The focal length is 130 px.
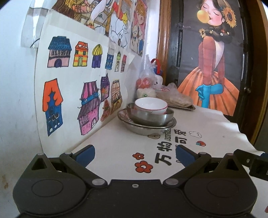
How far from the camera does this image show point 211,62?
0.812m

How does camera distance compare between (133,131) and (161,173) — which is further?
(133,131)

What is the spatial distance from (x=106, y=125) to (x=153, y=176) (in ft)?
0.645

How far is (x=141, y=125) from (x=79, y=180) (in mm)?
224

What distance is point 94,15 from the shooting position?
18.1cm

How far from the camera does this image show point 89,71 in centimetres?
22.7

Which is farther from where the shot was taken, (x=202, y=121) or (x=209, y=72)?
(x=209, y=72)

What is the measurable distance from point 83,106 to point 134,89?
0.402m

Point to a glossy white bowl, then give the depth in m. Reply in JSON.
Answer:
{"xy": [150, 105], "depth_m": 0.322}

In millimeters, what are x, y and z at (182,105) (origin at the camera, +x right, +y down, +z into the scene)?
(228, -45, 567)

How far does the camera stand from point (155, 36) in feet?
2.197

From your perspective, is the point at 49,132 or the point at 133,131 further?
the point at 133,131

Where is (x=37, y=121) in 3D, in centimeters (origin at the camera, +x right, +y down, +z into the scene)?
(-13.1, 0.8, 12.9)

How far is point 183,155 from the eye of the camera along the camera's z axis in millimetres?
114

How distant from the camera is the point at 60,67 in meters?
0.151

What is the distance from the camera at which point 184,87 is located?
936mm

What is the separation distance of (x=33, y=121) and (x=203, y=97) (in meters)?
1.073

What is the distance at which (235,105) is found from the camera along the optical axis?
2.832ft
